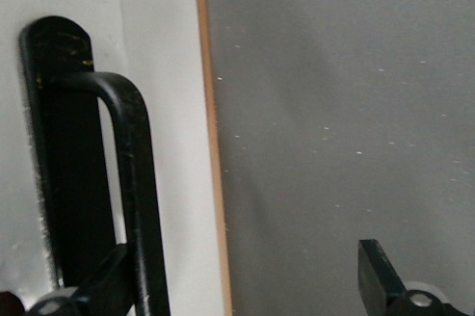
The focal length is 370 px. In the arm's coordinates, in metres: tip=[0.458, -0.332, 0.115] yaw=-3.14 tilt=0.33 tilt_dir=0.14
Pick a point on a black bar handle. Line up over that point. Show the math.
Black bar handle: at (133, 169)
Where the gripper would land: (315, 183)
Offset right in the picture ≈ -0.025 m
Offset up in the picture ≈ 0.052 m
Picture right, in the arm's axes = (cos(yaw), sin(yaw)) = (cos(-3.14), sin(-3.14)) = (-1.000, -0.002)
Picture up, in the arm's axes = (-sin(yaw), cos(yaw)) = (0.002, -1.000)
Move = offset right × picture right + offset up × picture up = -0.025 × (-1.000, -0.002) + 0.052 × (0.002, -1.000) = (0.025, -0.052) m
Target = tip + move = (0.458, -0.332) + (0.025, -0.052) = (0.483, -0.384) m
Distance to move = √(0.025² + (-0.052)²) = 0.058 m
Lined up already (within 0.02 m)? 0.058 ≥ 0.02, so no
